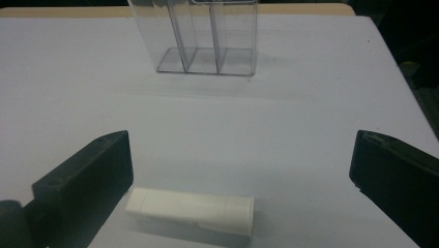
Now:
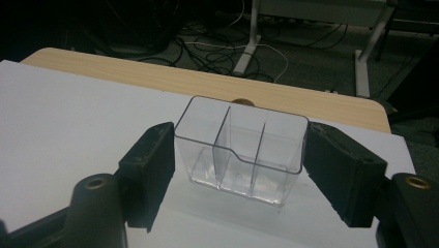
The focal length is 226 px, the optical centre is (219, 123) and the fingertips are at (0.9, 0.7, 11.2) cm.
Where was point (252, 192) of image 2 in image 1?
[220, 70]
